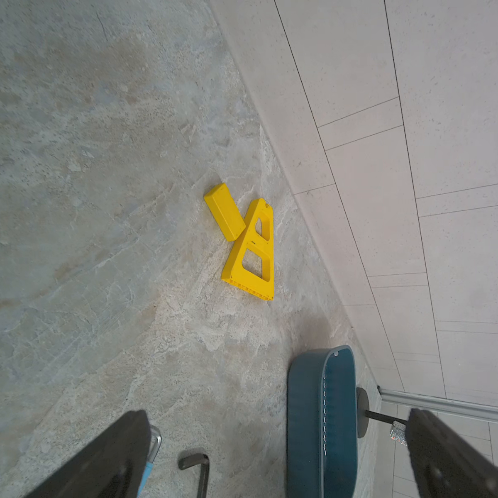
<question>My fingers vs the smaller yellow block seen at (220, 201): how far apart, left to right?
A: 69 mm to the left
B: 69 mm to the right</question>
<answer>A: 69 mm to the left</answer>
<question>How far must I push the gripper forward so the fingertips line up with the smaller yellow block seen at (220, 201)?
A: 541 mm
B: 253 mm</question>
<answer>B: 253 mm</answer>
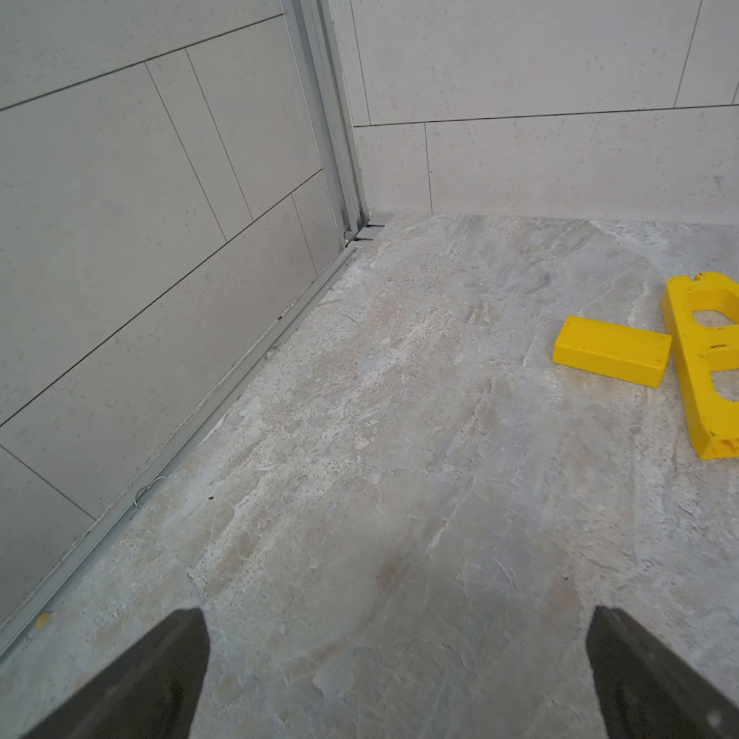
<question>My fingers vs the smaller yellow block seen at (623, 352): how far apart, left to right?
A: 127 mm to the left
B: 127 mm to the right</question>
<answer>B: 127 mm to the right</answer>
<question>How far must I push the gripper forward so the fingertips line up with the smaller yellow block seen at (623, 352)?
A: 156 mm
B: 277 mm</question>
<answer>A: 156 mm</answer>
